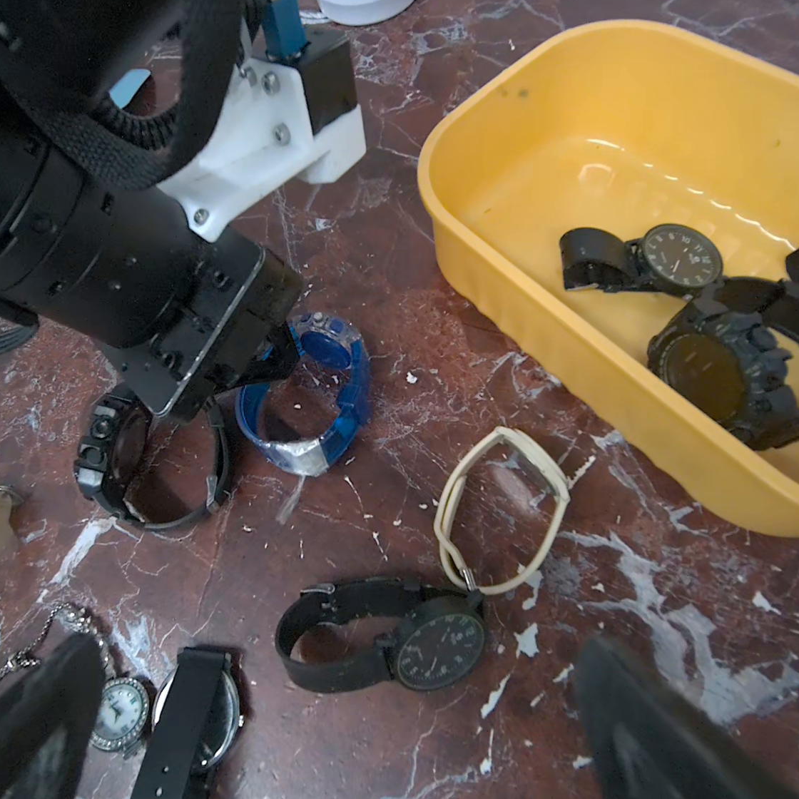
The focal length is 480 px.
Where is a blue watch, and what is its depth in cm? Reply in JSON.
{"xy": [329, 337], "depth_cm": 24.9}
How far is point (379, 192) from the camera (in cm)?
32.7
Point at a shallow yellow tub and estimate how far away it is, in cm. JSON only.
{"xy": [633, 130], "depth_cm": 28.5}
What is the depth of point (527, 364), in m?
0.257
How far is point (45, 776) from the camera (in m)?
0.080
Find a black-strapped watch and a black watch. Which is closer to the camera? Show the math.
Black-strapped watch: pixel (429, 653), depth ≈ 19.2 cm
Black watch: pixel (671, 260), depth ≈ 25.0 cm
Compare the depths: 19.2 < 25.0
Closer to the camera: black-strapped watch
